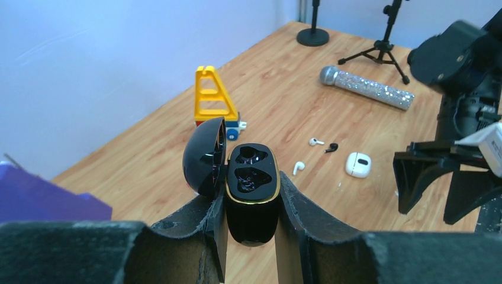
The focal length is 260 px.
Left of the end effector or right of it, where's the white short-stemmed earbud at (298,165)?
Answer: right
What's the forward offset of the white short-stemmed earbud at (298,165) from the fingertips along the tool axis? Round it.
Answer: approx. 8 inches
